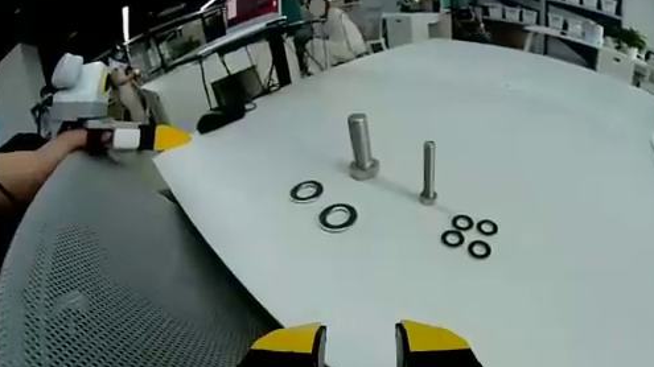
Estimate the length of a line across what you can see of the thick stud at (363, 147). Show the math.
True size ≈ 6.7 cm
Endpoints: (361, 113), (365, 178)
Size in the image = √((365 - 361)² + (178 - 113)²) = 65 px
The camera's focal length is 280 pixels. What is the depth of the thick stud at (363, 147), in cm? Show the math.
Depth = focal length × true size / size in the image = 280 × 6.7 / 65 = 28.9 cm
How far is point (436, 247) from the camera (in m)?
0.209
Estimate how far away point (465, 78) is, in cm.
53.4
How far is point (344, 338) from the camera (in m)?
0.164
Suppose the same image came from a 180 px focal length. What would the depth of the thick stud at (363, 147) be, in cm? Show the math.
Depth = focal length × true size / size in the image = 180 × 6.7 / 65 = 18.6 cm
